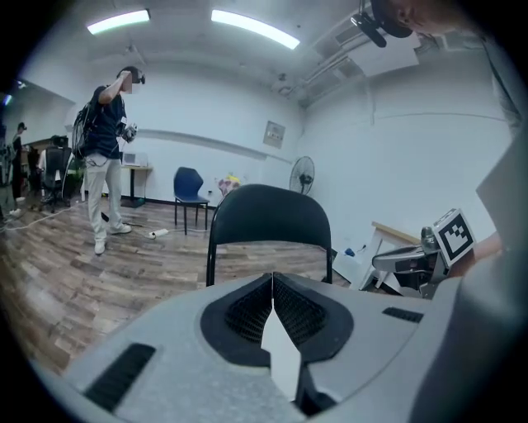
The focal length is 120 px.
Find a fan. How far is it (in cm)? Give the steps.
Pixel: (301, 179)
Edges: (292, 171), (314, 177)
Size in the image = sqrt((314 - 292)^2 + (177 - 171)^2) = 23 px
True size ≈ 41.0 cm
Distance = focal length * true size / size in the image = 120 * 41.0 / 23 = 213.9 cm
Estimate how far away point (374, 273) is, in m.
1.081
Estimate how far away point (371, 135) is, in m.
1.282
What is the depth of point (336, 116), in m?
1.806
